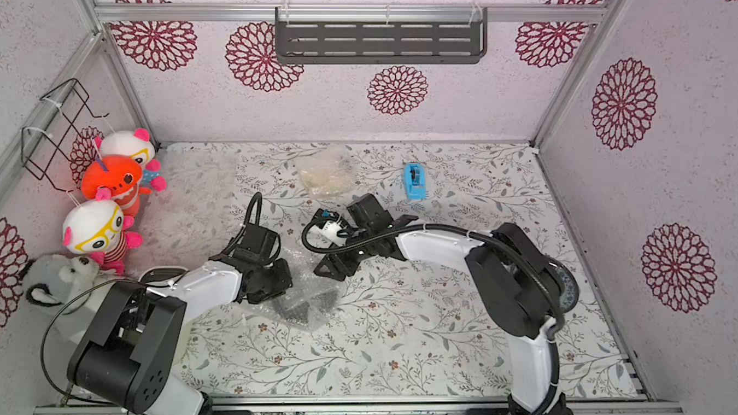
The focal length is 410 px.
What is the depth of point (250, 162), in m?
1.197
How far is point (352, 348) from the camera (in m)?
0.859
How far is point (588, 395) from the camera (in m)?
0.802
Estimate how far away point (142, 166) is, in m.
1.014
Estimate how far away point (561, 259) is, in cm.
99.4
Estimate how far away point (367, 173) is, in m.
1.175
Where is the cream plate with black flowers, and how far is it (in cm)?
(324, 170), 111.7 cm
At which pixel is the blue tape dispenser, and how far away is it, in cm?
(415, 175), 110.7 cm
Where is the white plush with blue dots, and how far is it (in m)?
(136, 145), 0.959 m
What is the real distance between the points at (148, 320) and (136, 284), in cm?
5.2
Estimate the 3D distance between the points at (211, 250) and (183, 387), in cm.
43.5
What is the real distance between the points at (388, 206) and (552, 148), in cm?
56.1
